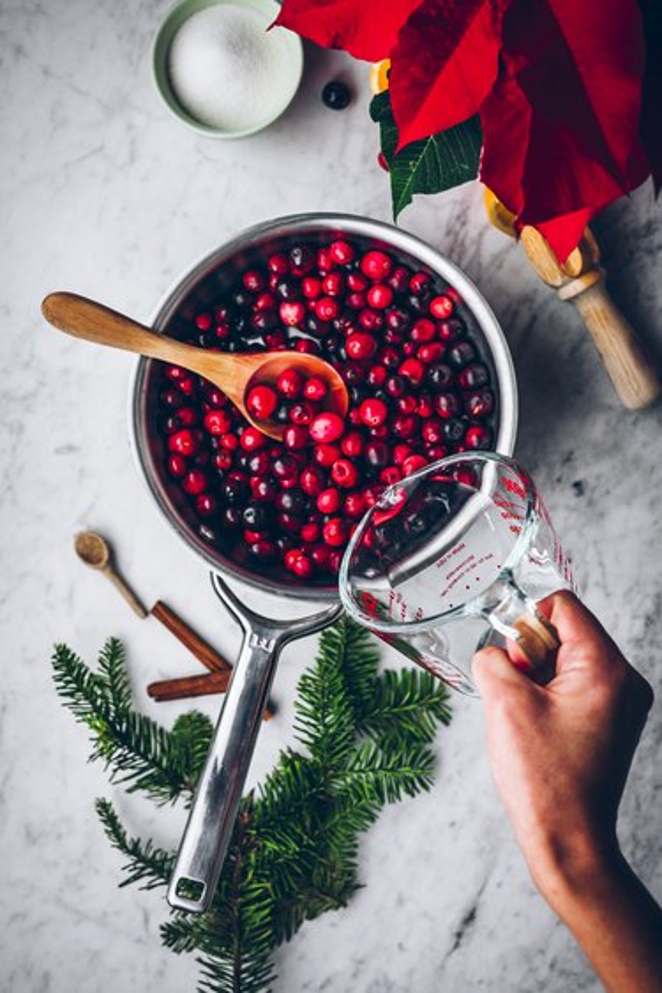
Checking: how far is the glass measuring cup at (458, 566) from the small wooden spoon at (193, 357)?
Options: 26.9 centimetres | 16.4 centimetres
Answer: 16.4 centimetres
Work out how far the surface at (597, 53) is from the camera's viewpoint.
Options: 54.1 centimetres | 29.7 centimetres | 178.5 centimetres | 98.2 centimetres
Answer: 54.1 centimetres
What depth does the camera see the stainless steel saucepan at?
Options: 156.9 centimetres | 71.7 centimetres
Answer: 71.7 centimetres
If you stretched a string from the pile of cranberry at (320, 446) straight to the stainless steel saucepan at (285, 585), how long would it be?
Options: 37.9 centimetres | 21.9 centimetres | 7.3 centimetres | 12.6 centimetres
Answer: 7.3 centimetres
